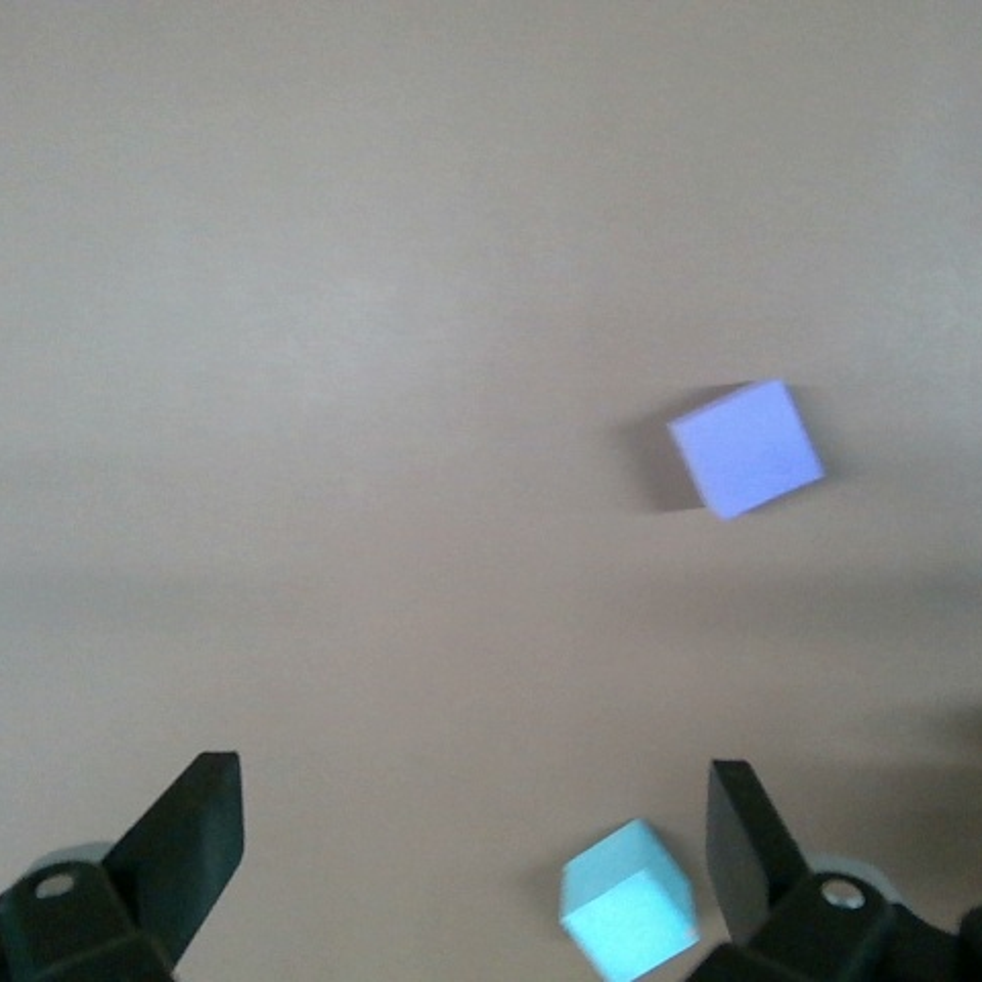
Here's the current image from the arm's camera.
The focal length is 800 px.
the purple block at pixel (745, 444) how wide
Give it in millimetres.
65 mm
